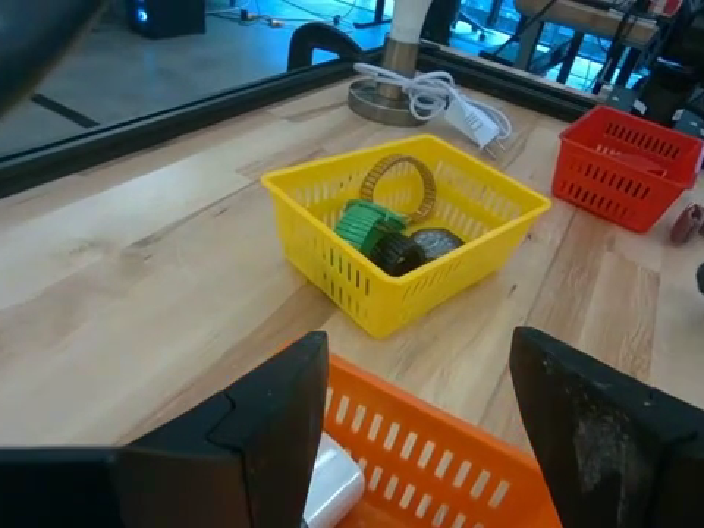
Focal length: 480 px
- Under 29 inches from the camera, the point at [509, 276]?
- yep
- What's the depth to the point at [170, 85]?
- 107.9 inches from the camera.
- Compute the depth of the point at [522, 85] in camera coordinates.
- Around 26.2 inches.
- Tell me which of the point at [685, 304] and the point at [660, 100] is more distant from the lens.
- The point at [660, 100], I'd say.
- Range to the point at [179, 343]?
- Depth: 9.7 inches.
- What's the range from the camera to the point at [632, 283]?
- Around 13.5 inches.
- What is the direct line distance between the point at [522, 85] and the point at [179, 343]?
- Close to 24.0 inches.
